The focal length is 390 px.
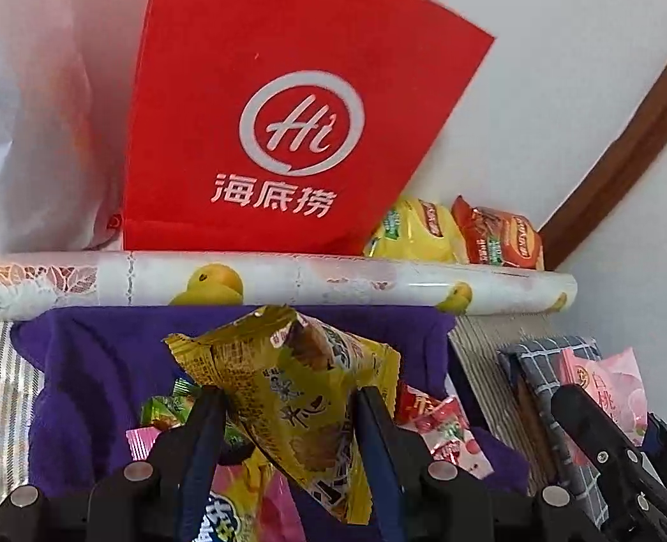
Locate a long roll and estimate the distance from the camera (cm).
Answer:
(194, 285), 25.4 cm

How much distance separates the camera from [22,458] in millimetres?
168

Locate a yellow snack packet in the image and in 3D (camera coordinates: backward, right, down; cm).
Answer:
(296, 396), at (-10.2, -1.0, 3.4)

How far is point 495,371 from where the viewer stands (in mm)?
414

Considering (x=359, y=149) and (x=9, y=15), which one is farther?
(x=359, y=149)

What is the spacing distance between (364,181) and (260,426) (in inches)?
9.32

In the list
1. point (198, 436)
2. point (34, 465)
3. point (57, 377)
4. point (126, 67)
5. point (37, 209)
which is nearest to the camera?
point (198, 436)

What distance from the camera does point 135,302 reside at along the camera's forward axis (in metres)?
0.239

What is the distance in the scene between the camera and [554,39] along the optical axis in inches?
13.99

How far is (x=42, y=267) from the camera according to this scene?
204 millimetres

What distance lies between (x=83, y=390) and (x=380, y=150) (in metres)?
0.265

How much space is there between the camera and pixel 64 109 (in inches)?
7.49

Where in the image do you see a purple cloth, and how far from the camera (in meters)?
(92, 364), 0.214 meters

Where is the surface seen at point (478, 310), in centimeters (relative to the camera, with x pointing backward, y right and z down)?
(-43.1, 16.8, 4.3)

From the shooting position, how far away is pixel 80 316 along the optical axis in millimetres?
217

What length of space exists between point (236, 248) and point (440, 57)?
221 mm

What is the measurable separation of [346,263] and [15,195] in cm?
25.3

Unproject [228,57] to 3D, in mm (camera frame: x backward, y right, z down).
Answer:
(-197, -57, -125)

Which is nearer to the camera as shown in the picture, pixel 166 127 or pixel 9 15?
pixel 9 15

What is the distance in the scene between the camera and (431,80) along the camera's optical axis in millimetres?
247
